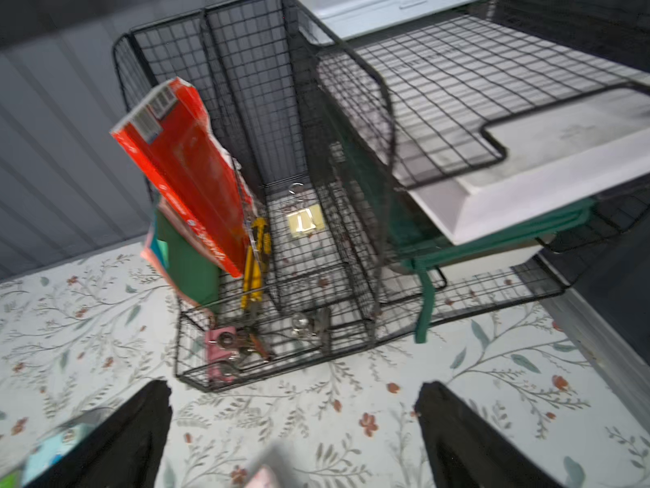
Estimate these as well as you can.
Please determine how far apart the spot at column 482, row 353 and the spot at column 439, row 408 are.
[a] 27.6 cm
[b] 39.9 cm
[a]
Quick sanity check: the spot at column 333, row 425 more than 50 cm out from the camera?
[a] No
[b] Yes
[a]
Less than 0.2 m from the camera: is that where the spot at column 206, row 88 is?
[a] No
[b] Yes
[a]
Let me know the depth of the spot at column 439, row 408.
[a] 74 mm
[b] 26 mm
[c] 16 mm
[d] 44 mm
[a]
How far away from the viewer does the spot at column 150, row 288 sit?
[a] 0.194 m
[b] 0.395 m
[b]
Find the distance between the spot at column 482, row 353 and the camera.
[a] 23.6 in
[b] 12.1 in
[b]
